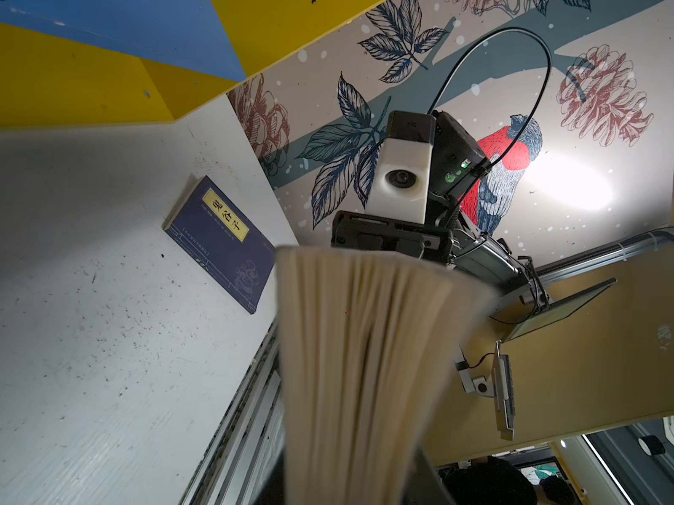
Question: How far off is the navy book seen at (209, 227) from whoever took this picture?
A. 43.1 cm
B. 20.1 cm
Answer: A

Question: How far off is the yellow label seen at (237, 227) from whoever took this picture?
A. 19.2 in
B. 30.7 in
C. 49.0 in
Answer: A

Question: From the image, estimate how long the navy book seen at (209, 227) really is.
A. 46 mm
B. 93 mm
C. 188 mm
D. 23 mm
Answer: C

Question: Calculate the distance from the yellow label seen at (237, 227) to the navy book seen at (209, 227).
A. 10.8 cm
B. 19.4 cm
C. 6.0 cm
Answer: C

